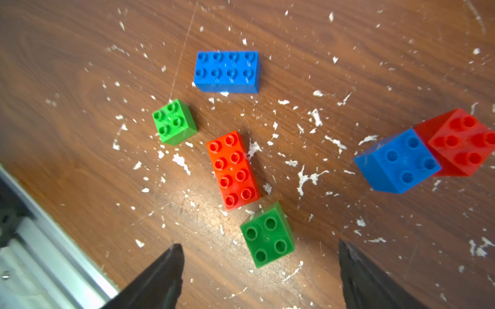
Which way, and how far, should the hand shift sideways to be centered on the blue square brick at pixel (397, 163)? No need to be exact.
Answer:
10cm right
Sideways move to line up with the green square brick at pixel (176, 127), please. No need to be exact.
Answer:
8cm left
End effector frame, image vertical: up or down toward the blue square brick at pixel (397, 163)?
Answer:
up
Estimate how much forward motion is left before the fingertips draw level with the green square brick at pixel (176, 127). No need to be exact.
Answer:
10cm
The blue square brick at pixel (397, 163) — how far ahead of the fingertips along the approach axis? No need to be exact.
Answer:
4cm
